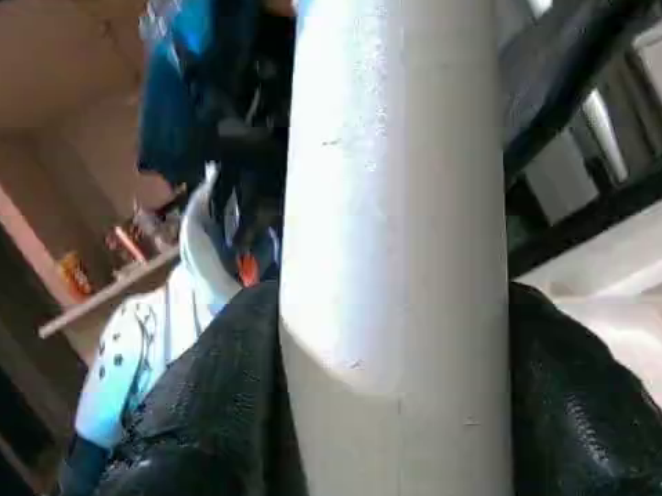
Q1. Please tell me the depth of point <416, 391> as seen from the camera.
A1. about 77 mm

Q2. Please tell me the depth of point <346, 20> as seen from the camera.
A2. about 94 mm

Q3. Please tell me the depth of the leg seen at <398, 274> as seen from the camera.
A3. about 82 mm

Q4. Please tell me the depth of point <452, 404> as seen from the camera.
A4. about 77 mm

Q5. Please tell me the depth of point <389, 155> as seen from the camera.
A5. about 85 mm

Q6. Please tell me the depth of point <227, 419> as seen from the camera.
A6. about 68 mm

